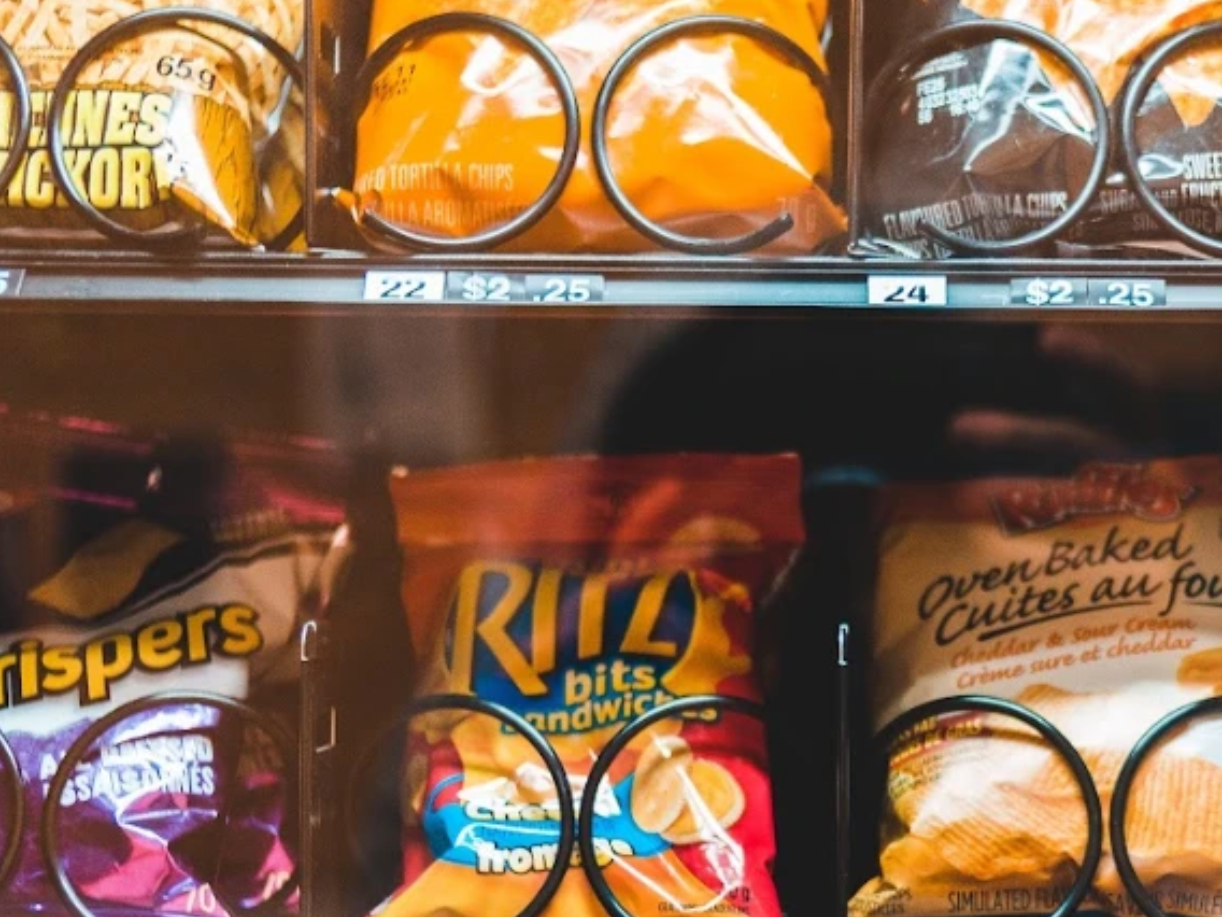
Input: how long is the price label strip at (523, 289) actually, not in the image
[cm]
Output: 4.8
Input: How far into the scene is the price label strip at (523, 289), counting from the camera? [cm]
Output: 58.5
